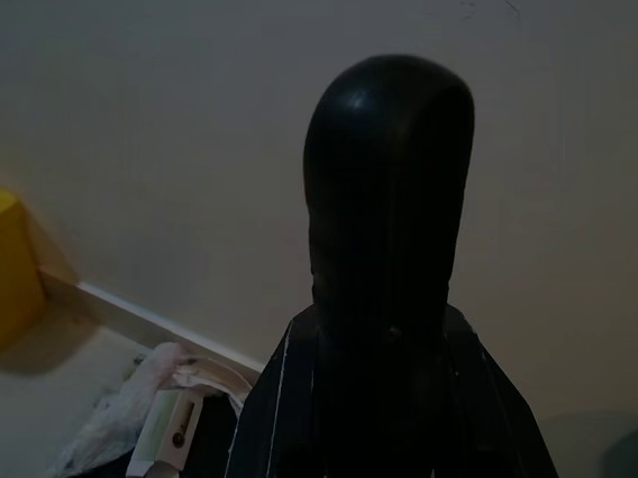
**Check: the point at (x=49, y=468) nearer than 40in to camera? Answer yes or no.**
yes

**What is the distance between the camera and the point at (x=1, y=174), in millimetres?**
~796mm

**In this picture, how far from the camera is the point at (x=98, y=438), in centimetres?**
~65.0cm

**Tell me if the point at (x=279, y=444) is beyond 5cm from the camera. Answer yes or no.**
yes

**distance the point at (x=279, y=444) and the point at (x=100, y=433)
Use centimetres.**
~71.0cm

